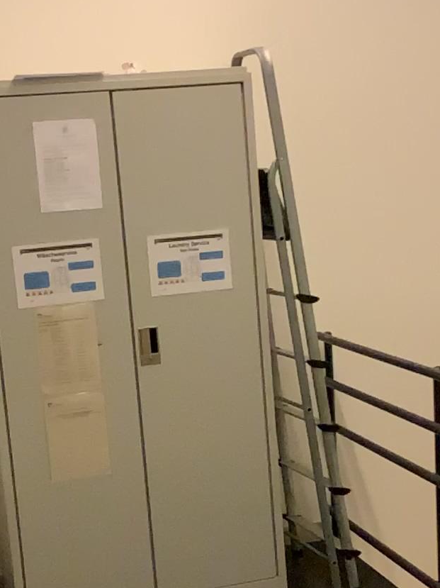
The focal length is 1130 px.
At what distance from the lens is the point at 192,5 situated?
4385mm

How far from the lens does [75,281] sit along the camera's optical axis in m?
3.81

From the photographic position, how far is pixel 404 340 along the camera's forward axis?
4808 millimetres

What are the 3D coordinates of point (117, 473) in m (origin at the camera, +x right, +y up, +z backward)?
(-0.36, -0.63, -3.93)

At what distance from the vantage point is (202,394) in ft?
13.1

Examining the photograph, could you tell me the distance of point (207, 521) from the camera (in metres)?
4.04

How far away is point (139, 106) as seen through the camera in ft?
12.6

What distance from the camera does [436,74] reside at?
15.4ft

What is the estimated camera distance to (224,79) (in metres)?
3.90

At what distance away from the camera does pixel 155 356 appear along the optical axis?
12.9 feet
